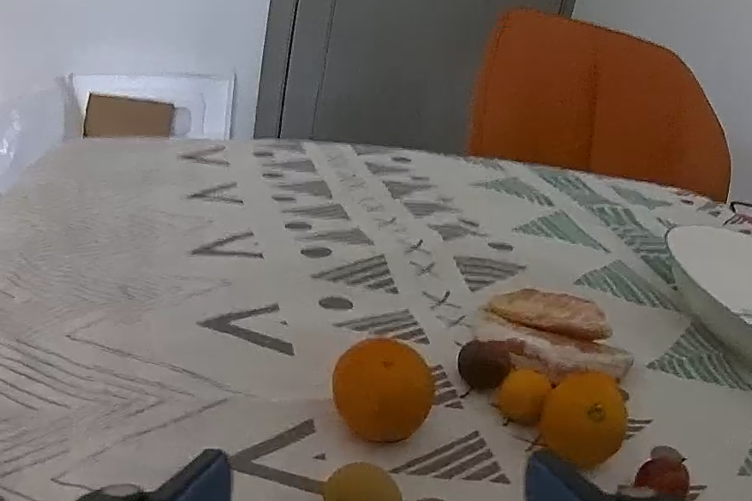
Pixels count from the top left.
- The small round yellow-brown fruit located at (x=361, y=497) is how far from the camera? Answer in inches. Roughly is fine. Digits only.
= 8
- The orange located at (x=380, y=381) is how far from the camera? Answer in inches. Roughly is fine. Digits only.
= 10
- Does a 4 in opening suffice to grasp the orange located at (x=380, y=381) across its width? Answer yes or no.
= Yes.
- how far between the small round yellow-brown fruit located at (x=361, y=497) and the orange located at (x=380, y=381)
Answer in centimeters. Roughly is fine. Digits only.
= 5
